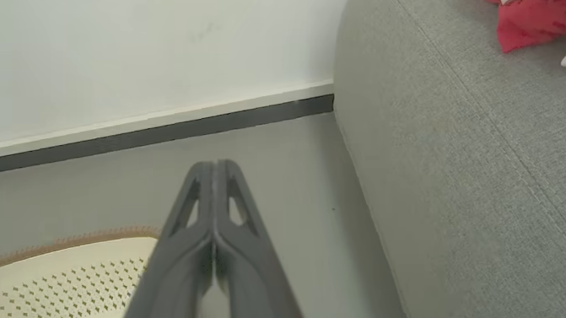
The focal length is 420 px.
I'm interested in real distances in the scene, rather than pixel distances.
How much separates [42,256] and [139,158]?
311mm

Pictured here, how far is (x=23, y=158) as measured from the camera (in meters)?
0.743

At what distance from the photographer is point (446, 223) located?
30.5 cm

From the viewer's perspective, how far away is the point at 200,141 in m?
0.764

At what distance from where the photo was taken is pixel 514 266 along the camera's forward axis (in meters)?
0.251

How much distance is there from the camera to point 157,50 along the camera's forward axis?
64.8cm

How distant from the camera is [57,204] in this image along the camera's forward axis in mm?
692

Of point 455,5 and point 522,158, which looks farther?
point 455,5

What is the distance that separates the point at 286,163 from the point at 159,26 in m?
0.302

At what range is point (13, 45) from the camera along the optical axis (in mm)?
601

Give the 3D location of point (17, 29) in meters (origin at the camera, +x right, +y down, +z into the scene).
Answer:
(-0.408, -0.200, 0.587)

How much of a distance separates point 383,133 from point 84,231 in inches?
19.84

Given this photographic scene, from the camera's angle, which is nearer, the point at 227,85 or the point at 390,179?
the point at 390,179

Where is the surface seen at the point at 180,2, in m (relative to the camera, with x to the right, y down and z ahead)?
(-0.153, -0.235, 0.605)

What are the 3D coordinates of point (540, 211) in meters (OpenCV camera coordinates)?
(0.144, 0.029, 0.248)

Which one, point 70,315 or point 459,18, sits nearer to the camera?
point 459,18

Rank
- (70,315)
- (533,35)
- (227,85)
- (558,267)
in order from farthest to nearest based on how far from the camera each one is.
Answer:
(227,85) → (70,315) → (533,35) → (558,267)

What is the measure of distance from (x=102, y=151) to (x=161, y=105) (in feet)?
0.528

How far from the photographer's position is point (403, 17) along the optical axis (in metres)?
0.404

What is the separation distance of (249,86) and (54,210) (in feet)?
1.340

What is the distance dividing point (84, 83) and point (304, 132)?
39.3cm

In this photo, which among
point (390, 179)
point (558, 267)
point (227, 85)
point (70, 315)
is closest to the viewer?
point (558, 267)

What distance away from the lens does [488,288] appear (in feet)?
0.867
